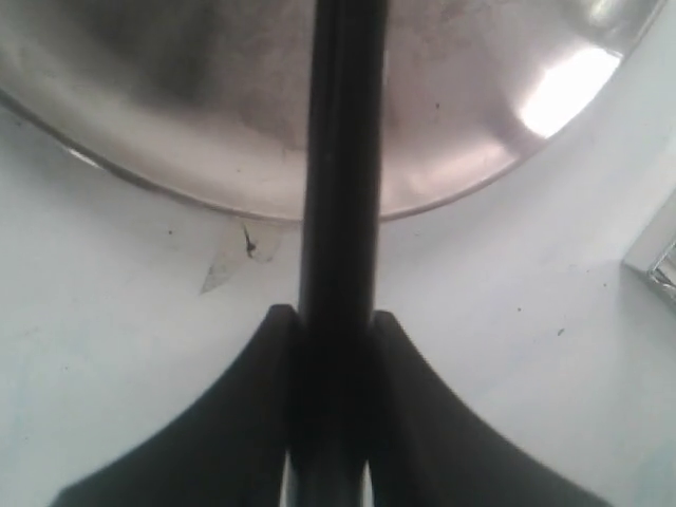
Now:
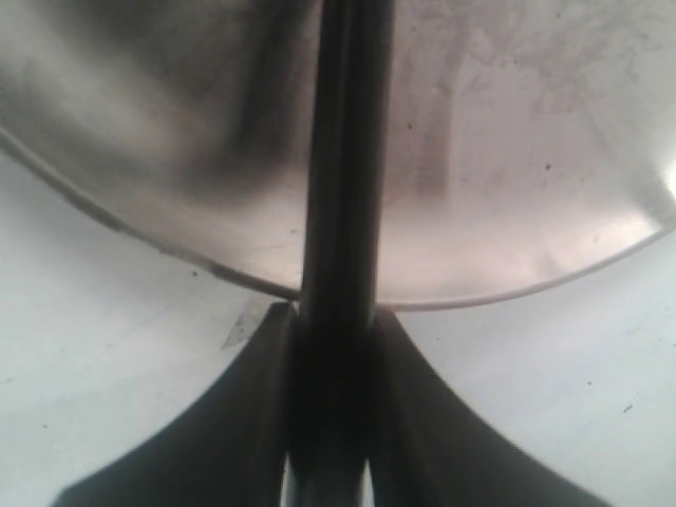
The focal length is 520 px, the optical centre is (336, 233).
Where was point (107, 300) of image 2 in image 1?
[96, 258]
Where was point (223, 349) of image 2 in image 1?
[201, 294]
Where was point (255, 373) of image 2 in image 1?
on the gripper
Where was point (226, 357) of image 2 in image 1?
[203, 300]
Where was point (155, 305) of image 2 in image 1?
[137, 259]
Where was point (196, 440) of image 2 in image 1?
on the gripper
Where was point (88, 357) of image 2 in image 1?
[88, 309]
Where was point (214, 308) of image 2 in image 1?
[186, 257]
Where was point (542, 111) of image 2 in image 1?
[423, 61]
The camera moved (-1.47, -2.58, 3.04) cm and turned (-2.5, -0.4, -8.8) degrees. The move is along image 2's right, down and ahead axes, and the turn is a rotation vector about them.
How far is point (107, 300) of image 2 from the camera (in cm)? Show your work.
In image 1: (96, 258)
Lens distortion: small
Corrected for the turn = (96, 258) rotated by (2.5, 0.4, 8.8) degrees = (101, 199)
Disparity in y = 199 - 300 = -101 px
Pixels from centre = 199 - 233 = -34 px
Depth = (focal length × move down - pixels from centre × move ahead) / disparity = (520 × (-2.58) - (-34) × 3.04) / (-101) = (-1341.6 - (-103.36)) / (-101) = -1238.24 / (-101) = 12.3 cm
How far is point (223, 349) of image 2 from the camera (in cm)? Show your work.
In image 1: (201, 294)
Lens distortion: small
Corrected for the turn = (201, 294) rotated by (2.5, 0.4, 8.8) degrees = (199, 250)
Disparity in y = 250 - 349 = -99 px
Pixels from centre = 250 - 233 = 17 px
Depth = (focal length × move down - pixels from centre × move ahead) / disparity = (520 × (-2.58) - 17 × 3.04) / (-99) = (-1341.6 - 51.68) / (-99) = -1393.28 / (-99) = 14.1 cm
